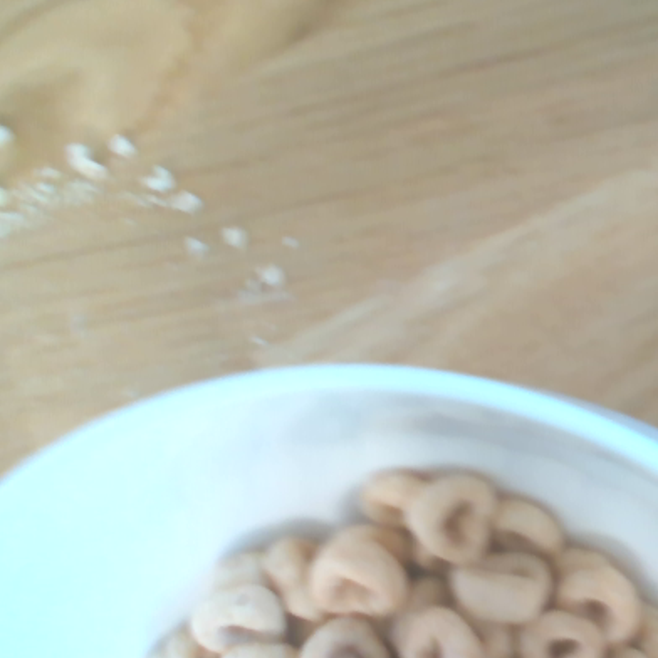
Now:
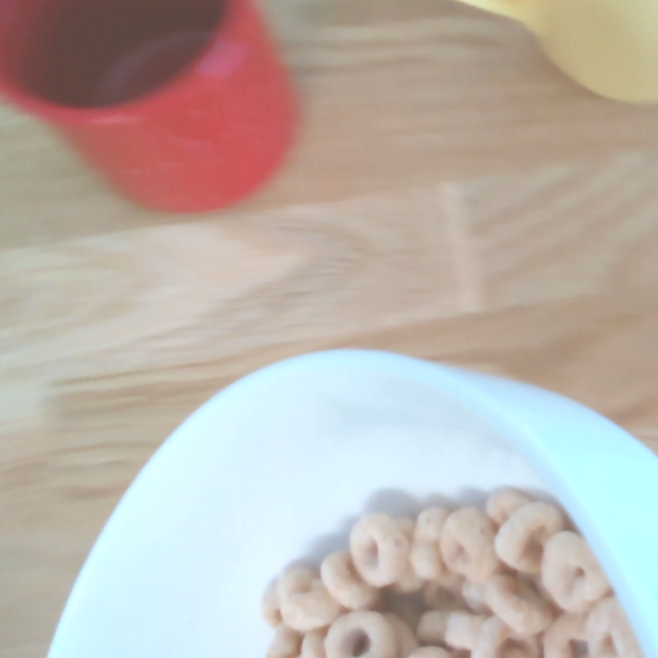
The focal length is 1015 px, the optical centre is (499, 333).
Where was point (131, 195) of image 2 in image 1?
out of view
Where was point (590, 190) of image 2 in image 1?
out of view
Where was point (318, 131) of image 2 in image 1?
out of view
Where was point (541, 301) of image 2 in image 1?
out of view
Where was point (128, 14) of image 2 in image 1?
out of view
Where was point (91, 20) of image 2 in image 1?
out of view
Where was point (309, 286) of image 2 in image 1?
out of view
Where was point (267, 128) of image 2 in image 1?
out of view
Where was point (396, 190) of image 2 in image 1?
out of view
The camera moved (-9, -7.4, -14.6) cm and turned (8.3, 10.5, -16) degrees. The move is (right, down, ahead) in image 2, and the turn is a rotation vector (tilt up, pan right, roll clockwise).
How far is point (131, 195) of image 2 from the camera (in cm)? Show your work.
Same point in image 1: out of view, so can't triangulate
Depth ~ 35.3 cm
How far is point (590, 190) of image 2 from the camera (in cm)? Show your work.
Same point in image 1: out of view, so can't triangulate
Depth ~ 36.3 cm
